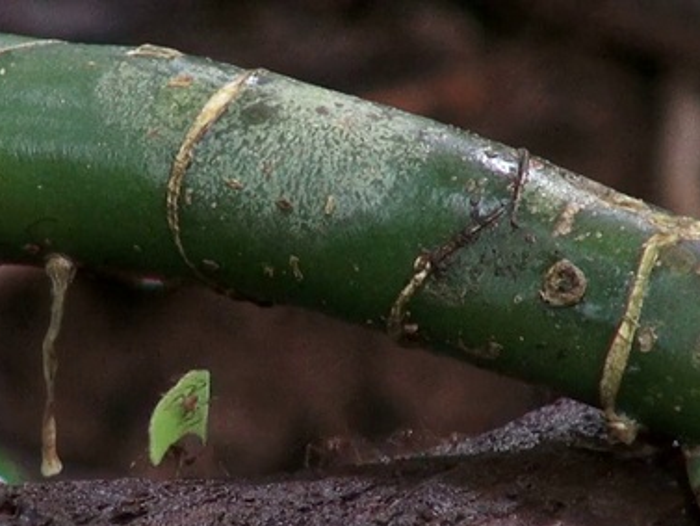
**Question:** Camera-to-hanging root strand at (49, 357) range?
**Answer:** 29.8 centimetres.

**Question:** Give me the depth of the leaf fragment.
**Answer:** 31.3 centimetres.

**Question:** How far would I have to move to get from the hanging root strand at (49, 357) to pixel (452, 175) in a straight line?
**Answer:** 5.7 centimetres.

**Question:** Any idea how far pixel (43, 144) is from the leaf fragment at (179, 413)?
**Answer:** 4.2 centimetres.

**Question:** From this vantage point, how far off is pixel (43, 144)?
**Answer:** 30.1 centimetres.

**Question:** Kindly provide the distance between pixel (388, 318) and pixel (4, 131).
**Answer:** 5.7 centimetres.

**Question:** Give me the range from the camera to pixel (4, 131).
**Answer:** 30.3 centimetres.

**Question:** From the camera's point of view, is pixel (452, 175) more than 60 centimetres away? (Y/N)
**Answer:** N.

